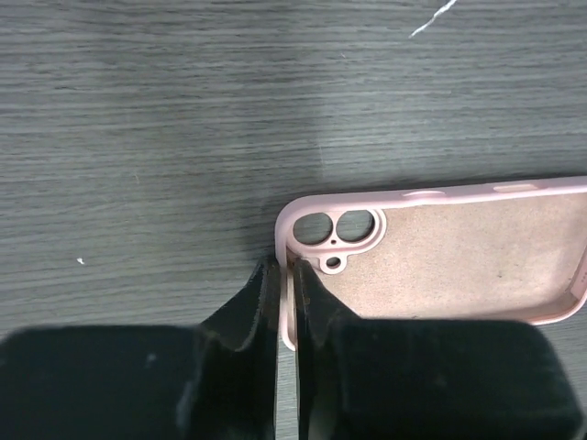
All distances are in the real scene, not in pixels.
How far does the spot at pixel 364,57 sit from the spot at pixel 102,61? Roughly is fine. Spell it out.
Eight centimetres.
What's the depth of the spot at pixel 79,147 in this frame? Roughly is fine. Spell it out.
Twelve centimetres.
Does the spot at pixel 102,61 lie beyond 8 centimetres of the camera?
Yes.
What's the distance from my viewpoint to the spot at pixel 437,274? Roughly is fine. Spell it out.
Sixteen centimetres.
What's the z-distance of the spot at pixel 364,57 from the camera? Roughly is fine. Spell it out.
Twelve centimetres.
Find the distance between the spot at pixel 231,115 and the camera. Roughly is fine. Spell it out.
Twelve centimetres.
What is the distance between the camera and the spot at pixel 180,50? Roughly is fine. Spell it out.
Eleven centimetres.
Estimate depth: the spot at pixel 564,327. Roughly is fine. Spell it out.
Twenty centimetres.
